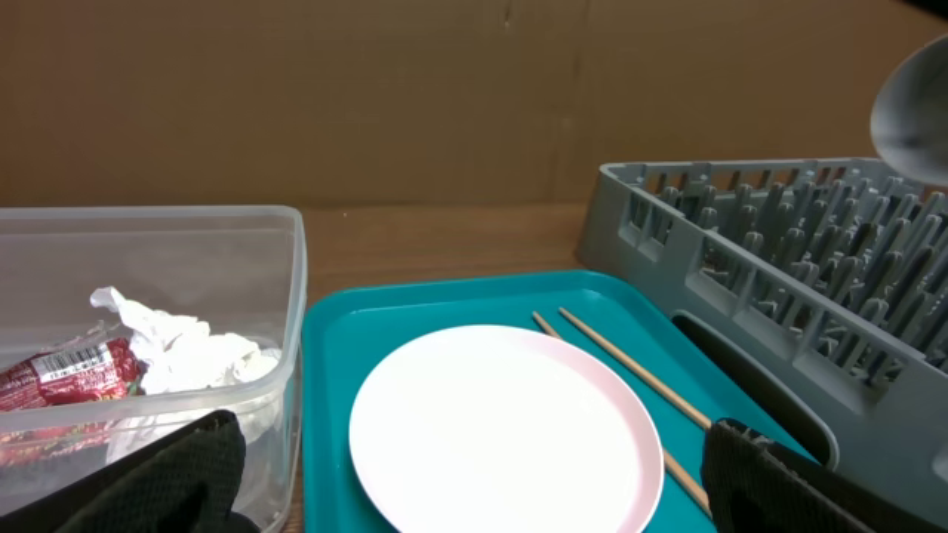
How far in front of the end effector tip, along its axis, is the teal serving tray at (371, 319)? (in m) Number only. 0.270
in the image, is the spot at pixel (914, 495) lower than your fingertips yes
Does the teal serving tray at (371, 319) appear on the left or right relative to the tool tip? left
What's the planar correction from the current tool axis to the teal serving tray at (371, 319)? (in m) left by 0.087, then down by 0.142
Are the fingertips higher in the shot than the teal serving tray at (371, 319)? no
